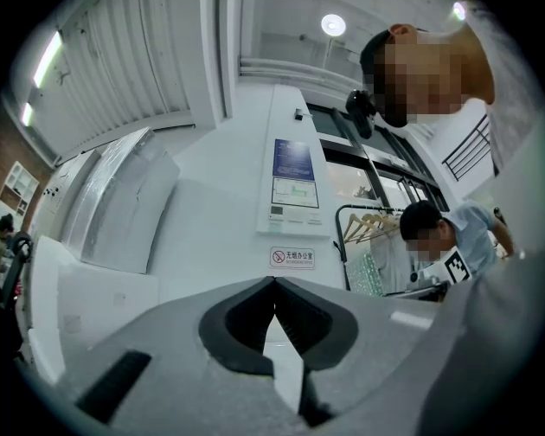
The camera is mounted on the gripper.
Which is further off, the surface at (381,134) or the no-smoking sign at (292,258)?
surface at (381,134)
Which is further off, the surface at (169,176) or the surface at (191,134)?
surface at (191,134)
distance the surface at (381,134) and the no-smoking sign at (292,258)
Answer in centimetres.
507.0
